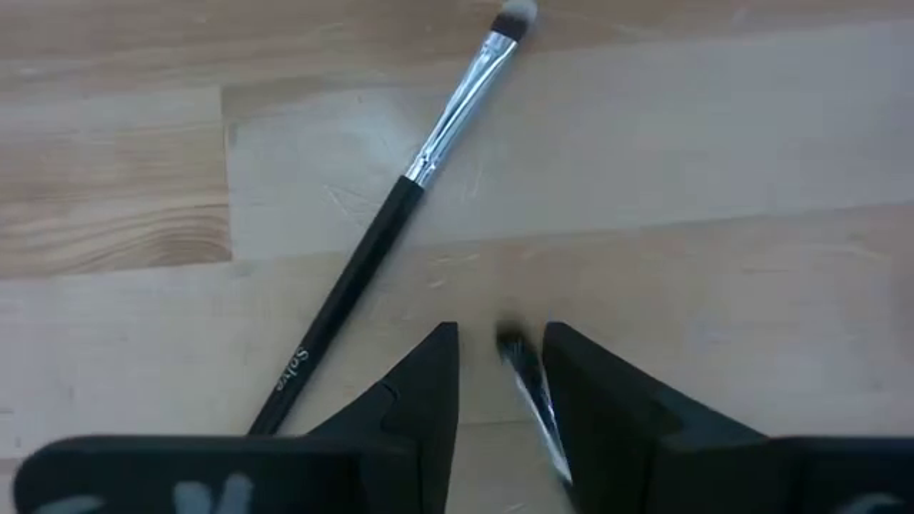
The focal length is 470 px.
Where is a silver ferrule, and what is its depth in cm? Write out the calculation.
Position in the image: (496, 49)
Edge pixels: (413, 180), (504, 36)
Apparent size = sqrt((504 - 413)^2 + (180 - 36)^2) = 170 px
True size ≈ 3.9 cm
Distance from the camera = focal length * true size / apparent size = 470 * 3.9 / 170 = 10.8 cm
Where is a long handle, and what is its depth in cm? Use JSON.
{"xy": [404, 197], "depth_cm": 10.5}
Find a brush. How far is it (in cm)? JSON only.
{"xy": [511, 23], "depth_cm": 10.6}
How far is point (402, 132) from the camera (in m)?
0.107
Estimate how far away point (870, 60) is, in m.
0.106
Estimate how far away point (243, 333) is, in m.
0.108
